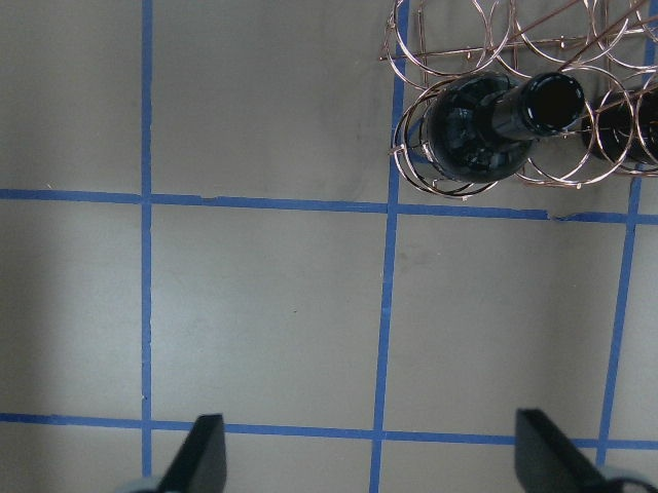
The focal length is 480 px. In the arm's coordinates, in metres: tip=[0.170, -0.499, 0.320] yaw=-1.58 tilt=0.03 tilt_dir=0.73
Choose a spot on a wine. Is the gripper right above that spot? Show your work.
Wine: at (474, 136)
Going straight down, the gripper lands at: (350, 280)
Offset right in the picture ≈ 0.073 m
Offset up in the picture ≈ 0.115 m
Picture right, in the arm's axes = (cos(yaw), sin(yaw)) = (cos(-1.58), sin(-1.58)) = (-0.009, -1.000)
Picture up, in the arm's axes = (-sin(yaw), cos(yaw)) = (1.000, -0.009)
Move = offset right × picture right + offset up × picture up = 0.073 × (-0.009, -1.000) + 0.115 × (1.000, -0.009) = (0.114, -0.074) m
Goal = tip + move = (0.170, -0.499) + (0.114, -0.074) = (0.284, -0.573) m
Distance to move = √(0.114² + (-0.074)²) = 0.136 m
Lined up (within 0.02 m)? 0.136 ≥ 0.02, so no
